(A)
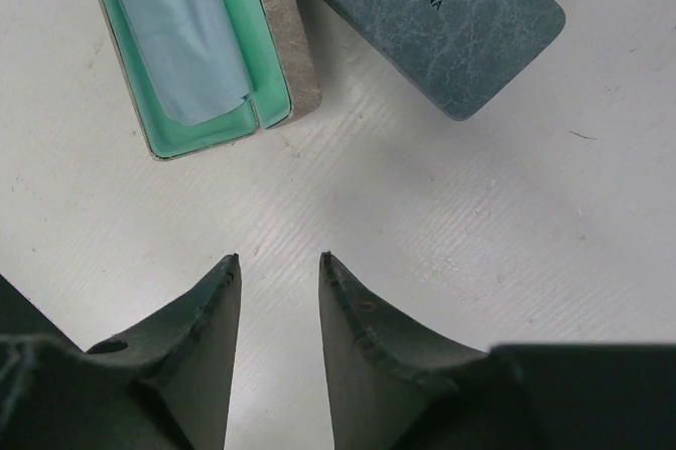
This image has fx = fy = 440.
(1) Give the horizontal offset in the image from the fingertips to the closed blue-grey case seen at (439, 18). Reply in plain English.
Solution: Roughly 7.6 cm to the right for the closed blue-grey case seen at (439, 18).
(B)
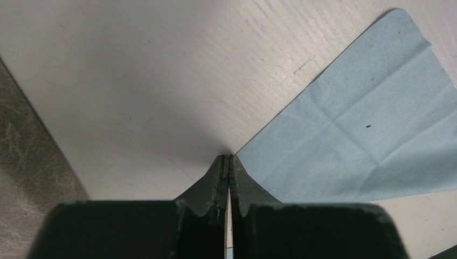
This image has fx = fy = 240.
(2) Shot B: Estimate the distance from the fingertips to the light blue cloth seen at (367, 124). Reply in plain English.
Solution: I'd put it at 8.9 cm.
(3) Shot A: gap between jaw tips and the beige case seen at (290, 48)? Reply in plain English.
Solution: Looks like 10.0 cm.
